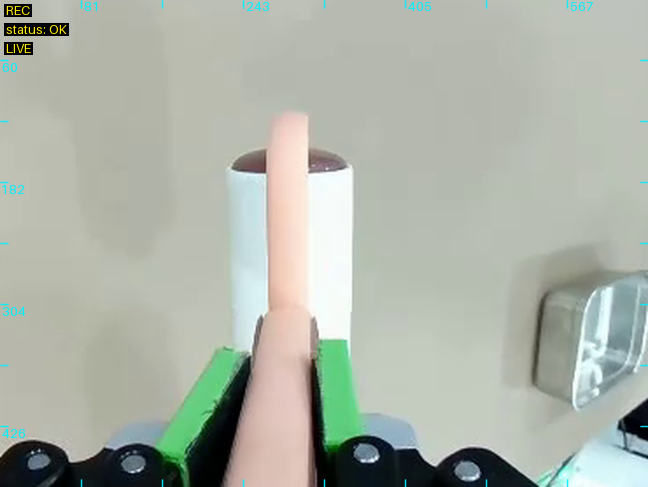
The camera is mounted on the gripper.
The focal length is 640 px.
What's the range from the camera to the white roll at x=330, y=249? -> 0.199 m.
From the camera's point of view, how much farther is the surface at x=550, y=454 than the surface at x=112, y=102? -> 0.374 m.
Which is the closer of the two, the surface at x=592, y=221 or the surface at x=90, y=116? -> The surface at x=90, y=116.
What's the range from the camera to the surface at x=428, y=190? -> 0.480 m.
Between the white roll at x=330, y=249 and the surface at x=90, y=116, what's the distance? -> 0.177 m.
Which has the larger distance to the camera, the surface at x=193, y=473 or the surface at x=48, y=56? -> The surface at x=48, y=56.
